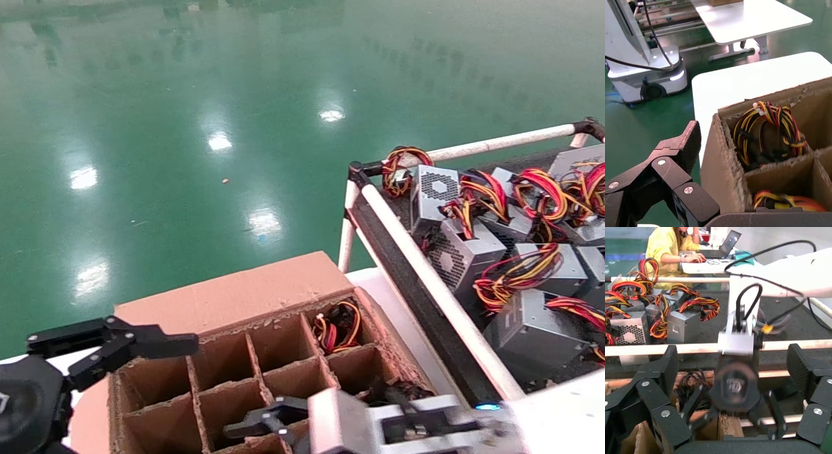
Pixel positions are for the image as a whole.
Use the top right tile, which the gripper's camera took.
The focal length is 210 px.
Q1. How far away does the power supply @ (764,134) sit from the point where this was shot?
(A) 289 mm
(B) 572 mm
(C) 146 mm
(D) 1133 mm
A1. (A) 289 mm

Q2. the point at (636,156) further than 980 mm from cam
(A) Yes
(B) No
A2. (A) Yes

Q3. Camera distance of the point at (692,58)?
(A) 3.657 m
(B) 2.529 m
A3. (B) 2.529 m

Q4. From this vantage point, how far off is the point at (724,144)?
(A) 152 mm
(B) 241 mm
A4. (B) 241 mm

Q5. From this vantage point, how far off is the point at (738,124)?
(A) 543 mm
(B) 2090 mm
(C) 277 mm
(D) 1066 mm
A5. (C) 277 mm

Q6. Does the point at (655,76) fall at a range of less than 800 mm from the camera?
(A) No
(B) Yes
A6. (A) No

